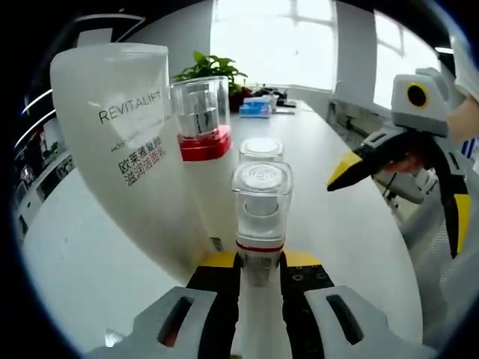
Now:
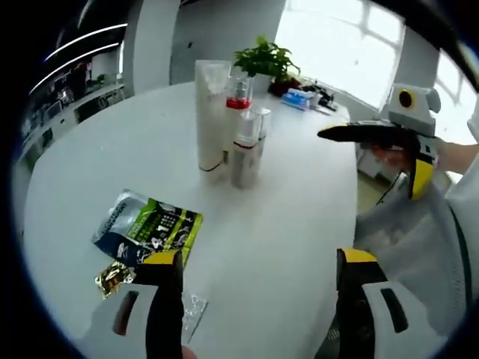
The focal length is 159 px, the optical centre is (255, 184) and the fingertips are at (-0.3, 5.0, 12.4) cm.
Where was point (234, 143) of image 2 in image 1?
[241, 246]
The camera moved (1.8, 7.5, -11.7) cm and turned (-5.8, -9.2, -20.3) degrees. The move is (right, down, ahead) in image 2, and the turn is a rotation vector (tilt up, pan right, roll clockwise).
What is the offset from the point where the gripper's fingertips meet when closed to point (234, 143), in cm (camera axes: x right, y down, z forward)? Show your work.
In image 1: (241, 246)
Lens distortion: small
With the camera's turn undone = (241, 246) rotated by (5.8, 9.2, 20.3) degrees = (249, 224)
Shift in y = 224 - 143 = 81 px
Pixels from centre = 224 - 184 = 40 px
Depth = (focal length * move down - pixels from centre * move ahead) / shift = (159 * 7.5 - 40 * (-11.7)) / 81 = (1192.5 - (-468)) / 81 = 1660.5 / 81 = 20.5 cm
Right of the camera ≈ -2.8 cm
Down from the camera ≈ -5.5 cm
Offset = (right, down, depth) - fingertips = (-2.8, -5.5, 20.5) - (-0.3, 5.0, 12.4) = (-2.5, -10.5, 8.1) cm
Is that point where the fingertips would close? no
